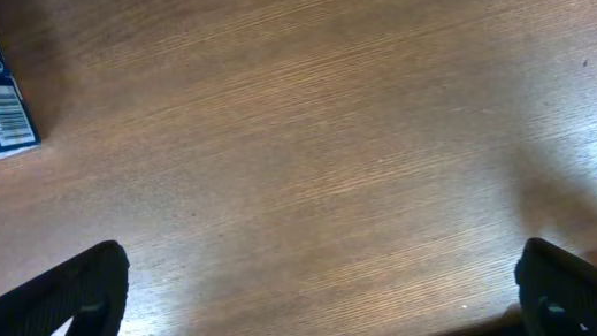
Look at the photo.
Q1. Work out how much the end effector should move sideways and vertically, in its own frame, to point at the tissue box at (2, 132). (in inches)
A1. left: 9.5, then down: 1.9

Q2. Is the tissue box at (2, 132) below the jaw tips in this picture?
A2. no

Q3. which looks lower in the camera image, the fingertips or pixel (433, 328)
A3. pixel (433, 328)

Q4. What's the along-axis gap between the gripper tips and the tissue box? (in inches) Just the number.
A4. 6.6

